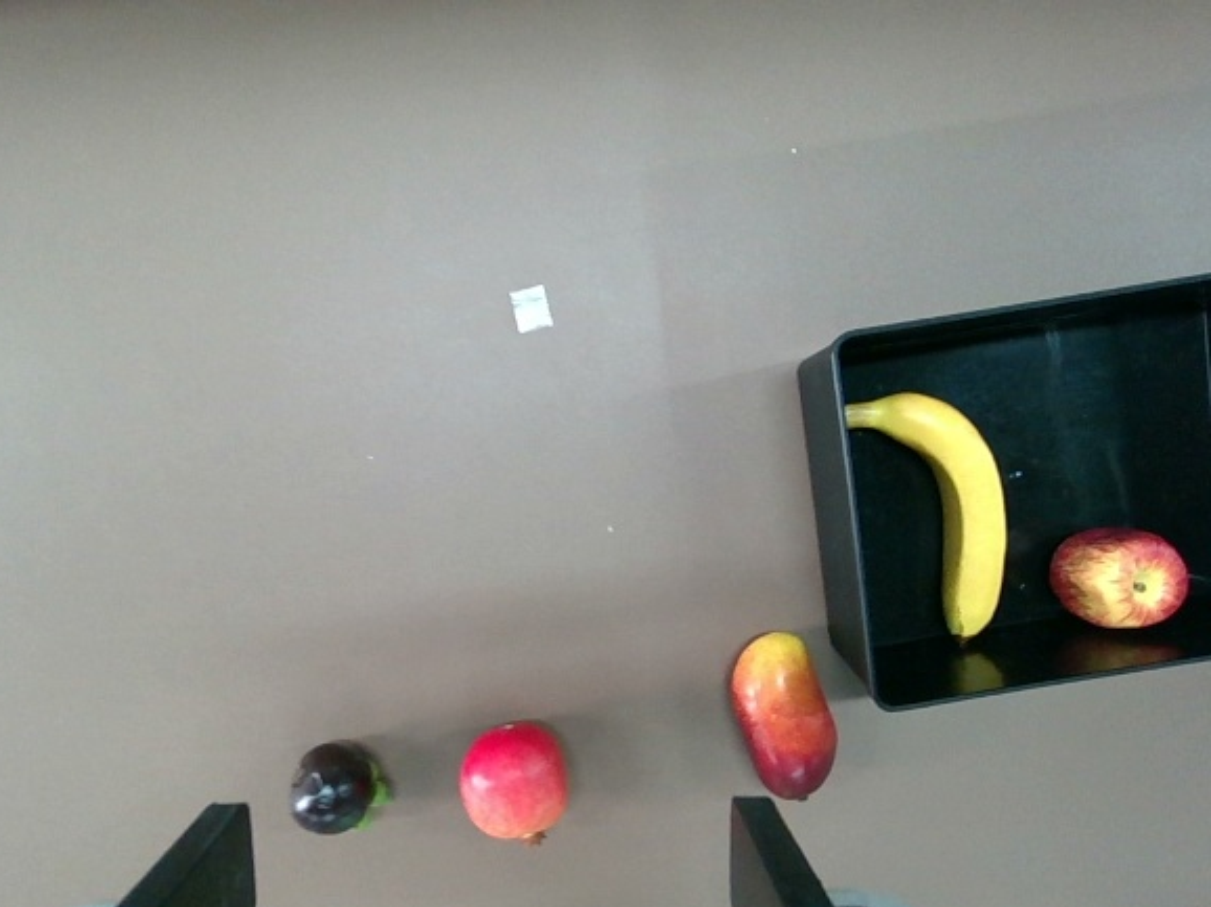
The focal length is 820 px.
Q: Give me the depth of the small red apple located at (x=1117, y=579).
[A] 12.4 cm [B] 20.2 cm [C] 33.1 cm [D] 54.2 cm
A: [D]
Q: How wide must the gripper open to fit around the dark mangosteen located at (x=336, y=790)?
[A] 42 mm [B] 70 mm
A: [B]
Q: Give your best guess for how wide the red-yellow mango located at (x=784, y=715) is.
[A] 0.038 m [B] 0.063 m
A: [B]
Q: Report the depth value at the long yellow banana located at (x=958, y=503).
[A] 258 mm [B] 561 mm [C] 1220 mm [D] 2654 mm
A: [B]
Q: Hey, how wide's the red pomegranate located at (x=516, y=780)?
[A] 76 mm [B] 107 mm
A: [A]
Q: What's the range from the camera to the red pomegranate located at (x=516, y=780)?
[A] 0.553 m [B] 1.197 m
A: [A]
